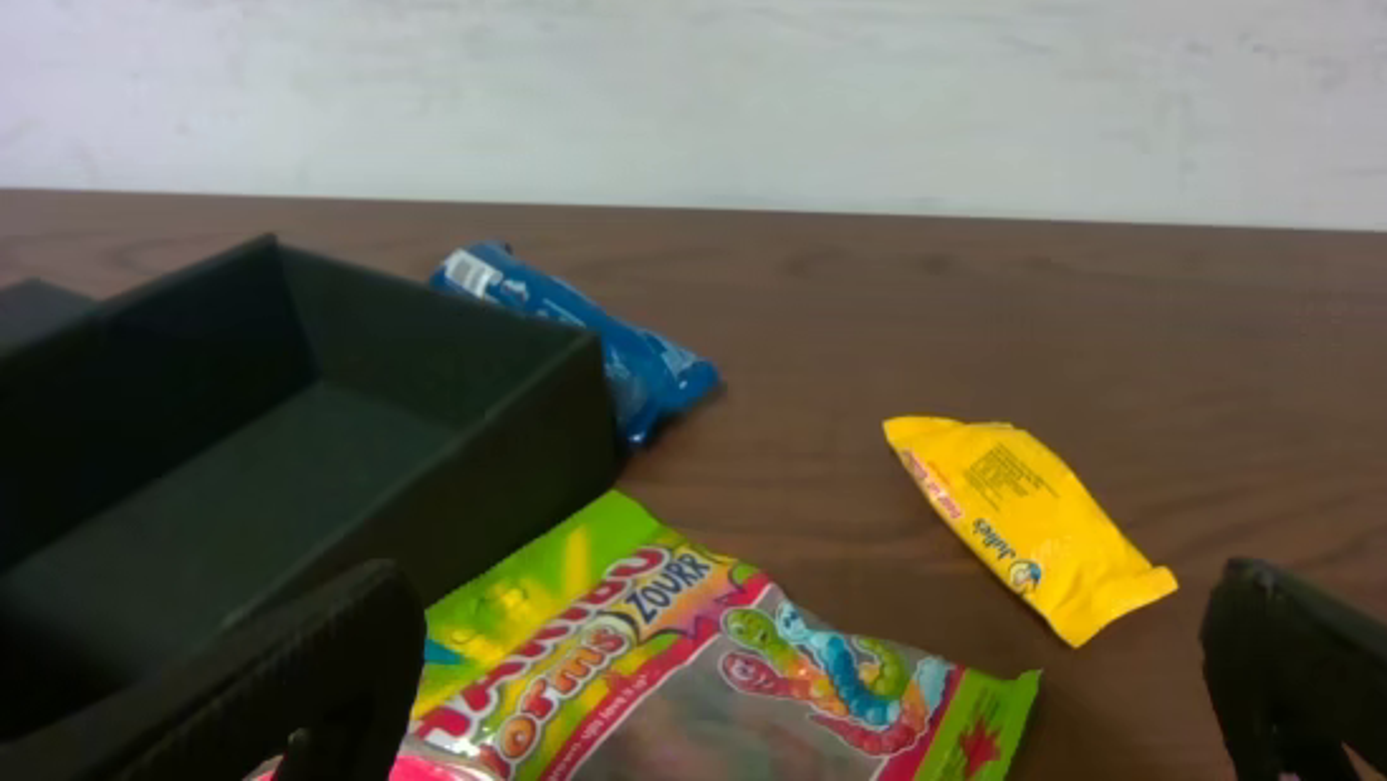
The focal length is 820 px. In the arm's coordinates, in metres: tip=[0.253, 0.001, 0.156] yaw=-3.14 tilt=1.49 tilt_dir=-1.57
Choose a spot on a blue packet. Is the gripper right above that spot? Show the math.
Blue packet: pixel (648, 370)
Where the gripper would land: below the image
Error right in the image: about -0.074 m
Error up in the image: about 0.258 m
Image right, in the arm's axes = (cos(yaw), sin(yaw)) = (cos(-3.14), sin(-3.14)) = (-1.000, -0.002)
Image up, in the arm's axes = (-sin(yaw), cos(yaw)) = (0.002, -1.000)
Move = error right * image right + error up * image up = -0.074 * (-1.000, -0.002) + 0.258 * (0.002, -1.000) = (0.075, -0.258) m
New position = tip + move = (0.253, 0.001) + (0.075, -0.258) = (0.328, -0.257) m
Distance to move = sqrt(0.075^2 + (-0.258)^2) = 0.269 m
Lined up (within 0.02 m)? 0.269 >= 0.02, so no
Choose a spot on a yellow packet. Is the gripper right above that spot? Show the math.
Yellow packet: pixel (1024, 524)
Where the gripper would land: below the image
Error right in the image: about 0.084 m
Error up in the image: about 0.169 m
Image right, in the arm's axes = (cos(yaw), sin(yaw)) = (cos(-3.14), sin(-3.14)) = (-1.000, -0.002)
Image up, in the arm's axes = (-sin(yaw), cos(yaw)) = (0.002, -1.000)
Move = error right * image right + error up * image up = 0.084 * (-1.000, -0.002) + 0.169 * (0.002, -1.000) = (-0.084, -0.169) m
New position = tip + move = (0.253, 0.001) + (-0.084, -0.169) = (0.169, -0.168) m
Distance to move = sqrt((-0.084)^2 + (-0.169)^2) = 0.189 m
Lined up (within 0.02 m)? 0.189 >= 0.02, so no
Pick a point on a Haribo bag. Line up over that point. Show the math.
Haribo bag: pixel (693, 681)
Where the gripper would land: below the image
Error right in the image: about -0.033 m
Error up in the image: about 0.096 m
Image right, in the arm's axes = (cos(yaw), sin(yaw)) = (cos(-3.14), sin(-3.14)) = (-1.000, -0.002)
Image up, in the arm's axes = (-sin(yaw), cos(yaw)) = (0.002, -1.000)
Move = error right * image right + error up * image up = -0.033 * (-1.000, -0.002) + 0.096 * (0.002, -1.000) = (0.033, -0.096) m
New position = tip + move = (0.253, 0.001) + (0.033, -0.096) = (0.286, -0.095) m
Distance to move = sqrt(0.033^2 + (-0.096)^2) = 0.102 m
Already lined up (within 0.02 m)? 0.102 >= 0.02, so no
